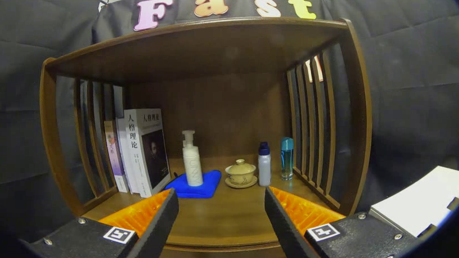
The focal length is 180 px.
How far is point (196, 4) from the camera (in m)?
1.13
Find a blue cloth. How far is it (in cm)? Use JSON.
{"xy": [198, 192], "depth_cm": 41.6}
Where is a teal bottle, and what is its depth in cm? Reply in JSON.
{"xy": [286, 158], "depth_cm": 45.0}
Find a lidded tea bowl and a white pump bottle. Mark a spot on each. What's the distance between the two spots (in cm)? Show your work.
Lidded tea bowl: at (241, 173), depth ~ 42.9 cm
White pump bottle: at (191, 161), depth ~ 45.7 cm
Offset in the image plane ~ 12.8 cm
Depth offset = 45.7 - 42.9 = 2.8 cm
Distance = sqrt(offset in the image plane**2 + depth offset**2) = sqrt(12.8**2 + 2.8**2) = 13.1 cm
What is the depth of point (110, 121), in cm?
41.7
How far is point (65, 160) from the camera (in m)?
0.64
